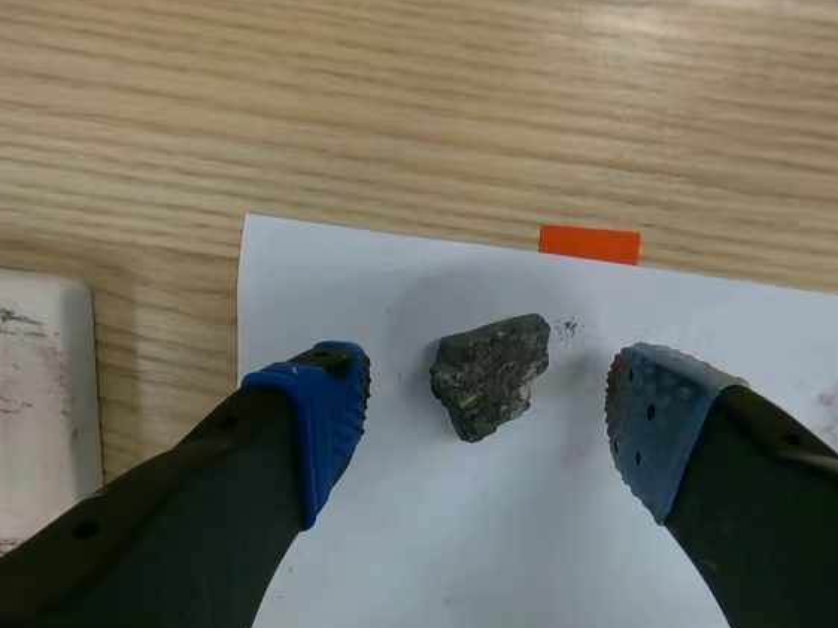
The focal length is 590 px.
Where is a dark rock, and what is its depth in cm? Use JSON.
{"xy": [485, 370], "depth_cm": 11.7}
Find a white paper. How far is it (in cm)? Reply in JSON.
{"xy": [495, 572], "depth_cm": 14.7}
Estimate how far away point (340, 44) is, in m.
0.115
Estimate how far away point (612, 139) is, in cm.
11.8
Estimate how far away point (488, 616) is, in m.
0.151
